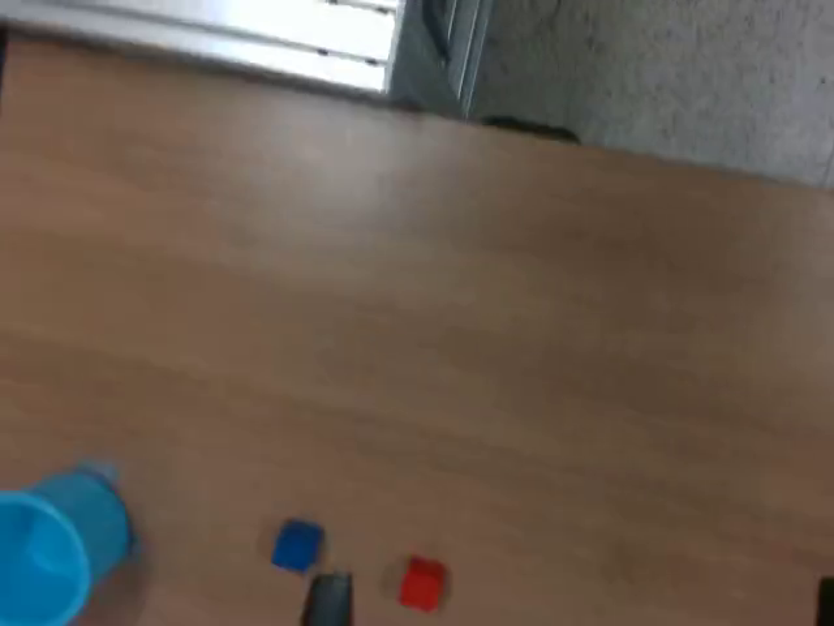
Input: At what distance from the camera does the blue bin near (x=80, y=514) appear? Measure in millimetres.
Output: 528 mm
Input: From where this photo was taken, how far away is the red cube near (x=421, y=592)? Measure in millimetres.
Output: 539 mm
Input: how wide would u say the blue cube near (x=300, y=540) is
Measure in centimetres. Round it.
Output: 3 cm
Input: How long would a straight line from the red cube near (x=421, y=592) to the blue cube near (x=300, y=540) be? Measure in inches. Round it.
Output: 4 in
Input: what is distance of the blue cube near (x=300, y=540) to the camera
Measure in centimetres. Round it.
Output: 55 cm
